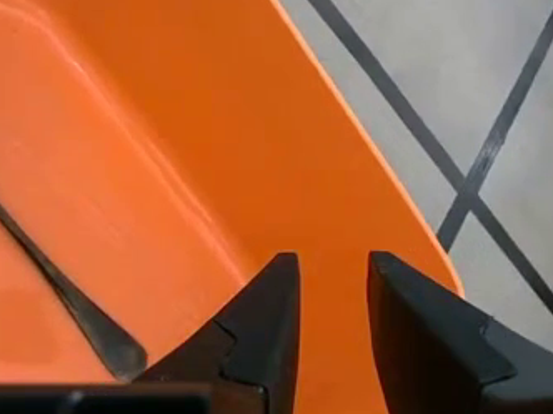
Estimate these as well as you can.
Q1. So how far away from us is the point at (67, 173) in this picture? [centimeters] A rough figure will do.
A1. Roughly 26cm.

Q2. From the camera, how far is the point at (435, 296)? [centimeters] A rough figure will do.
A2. Roughly 8cm.

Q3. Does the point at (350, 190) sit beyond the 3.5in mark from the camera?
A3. Yes.

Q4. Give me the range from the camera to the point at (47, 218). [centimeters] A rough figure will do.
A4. Roughly 25cm.

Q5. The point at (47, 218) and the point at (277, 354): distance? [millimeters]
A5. Roughly 213mm.

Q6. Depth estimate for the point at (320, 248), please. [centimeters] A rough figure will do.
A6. Roughly 25cm.

